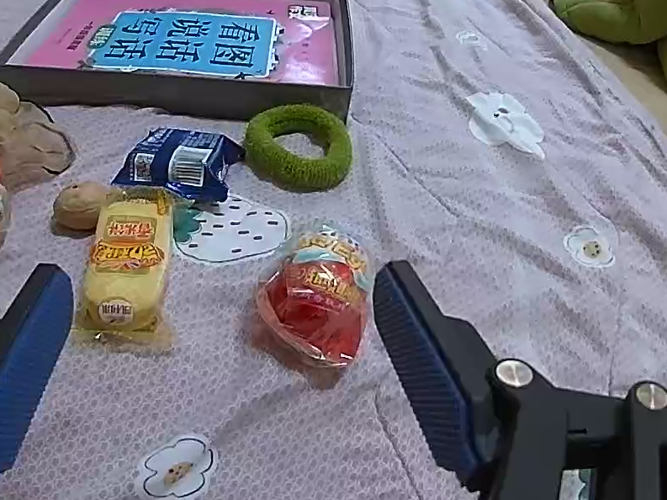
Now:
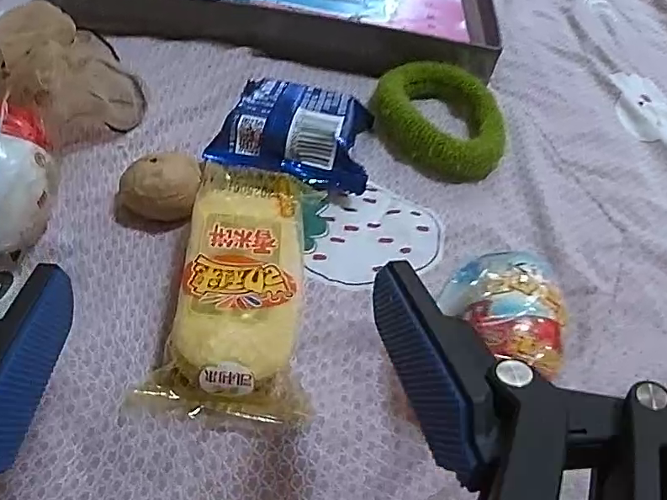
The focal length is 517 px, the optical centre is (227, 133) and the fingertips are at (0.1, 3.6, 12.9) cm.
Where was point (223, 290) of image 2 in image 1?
[115, 259]
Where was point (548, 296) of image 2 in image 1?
[342, 249]
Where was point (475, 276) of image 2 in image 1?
[293, 243]
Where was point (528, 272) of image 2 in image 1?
[330, 235]
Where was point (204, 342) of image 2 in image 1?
[102, 289]
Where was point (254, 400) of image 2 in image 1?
[137, 328]
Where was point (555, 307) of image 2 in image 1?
[347, 256]
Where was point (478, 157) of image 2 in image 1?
[322, 171]
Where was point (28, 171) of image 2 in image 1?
out of view
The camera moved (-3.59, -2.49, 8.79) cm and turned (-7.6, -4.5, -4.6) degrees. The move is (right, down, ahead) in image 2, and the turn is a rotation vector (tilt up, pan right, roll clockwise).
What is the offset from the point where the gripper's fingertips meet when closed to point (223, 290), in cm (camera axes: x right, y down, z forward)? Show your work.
In image 1: (115, 259)
Lens distortion: small
Corrected for the turn = (115, 259) rotated by (7.6, 4.5, 4.6) degrees = (152, 180)
Parallax in y = 180 - 290 = -110 px
Pixels from centre = 180 - 133 = 47 px
Depth = (focal length · move down - pixels from centre · move ahead) / parallax = (517 · (-2.49) - 47 · 8.79) / (-110) = (-1287.33 - 413.13) / (-110) = -1700.46 / (-110) = 15.5 cm
Right of the camera ≈ -0.1 cm
Down from the camera ≈ 4.9 cm
Offset = (right, down, depth) - fingertips = (-0.1, 4.9, 15.5) - (0.1, 3.6, 12.9) = (-0.2, 1.3, 2.6) cm
Would closing now pinch that exact spot? no
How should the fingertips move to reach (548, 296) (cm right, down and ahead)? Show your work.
In image 1: (342, 249)
Lens distortion: too large to triangulate
Depth by eye ≈ 13.3 cm
Right of the camera ≈ 10.0 cm
Down from the camera ≈ 5.1 cm
Offset = (right, down, depth) - fingertips = (10.0, 5.1, 13.3) - (0.1, 3.6, 12.9) = (9.9, 1.5, 0.4) cm
Would closing now pinch that exact spot? no
